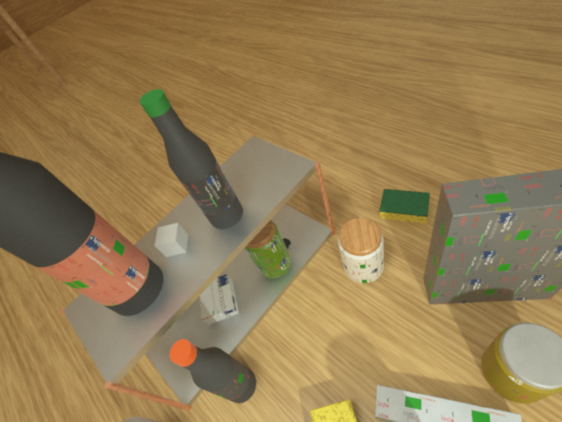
The distance from the camera to the bottle @ (193, 163) is 427 millimetres.
The z-distance from the camera to the box @ (432, 409) is 485 millimetres.
The jar @ (524, 363) sits 425 millimetres from the camera.
Between the spot at (277, 264) and the bottle @ (193, 163), the distance is 304 millimetres.
Comparing the spot at (180, 325) and the spot at (456, 259), the more distant object is the spot at (180, 325).
Looking through the camera, the spot at (191, 116) is about 1201 millimetres away.
Of the two, the spot at (428, 414) and the spot at (277, 264), the one nearest the camera is the spot at (428, 414).
The spot at (40, 202) sits 323 millimetres from the camera.
